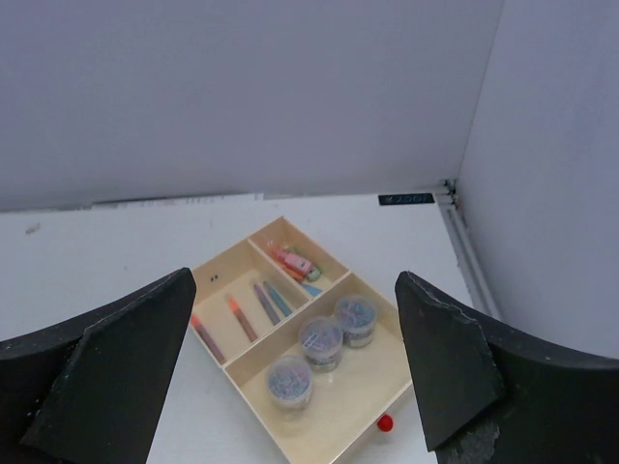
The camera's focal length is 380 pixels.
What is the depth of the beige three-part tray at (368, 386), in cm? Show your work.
True size ≈ 23.0 cm
Edge pixels: (236, 388), (371, 289)
Size in pixels = sqrt((371 - 236)^2 + (388 - 289)^2) = 167 px
Depth = focal length * true size / size in pixels = 380 * 23.0 / 167 = 52.3 cm
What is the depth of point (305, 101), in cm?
68.1
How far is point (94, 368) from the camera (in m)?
0.08
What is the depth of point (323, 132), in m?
0.73
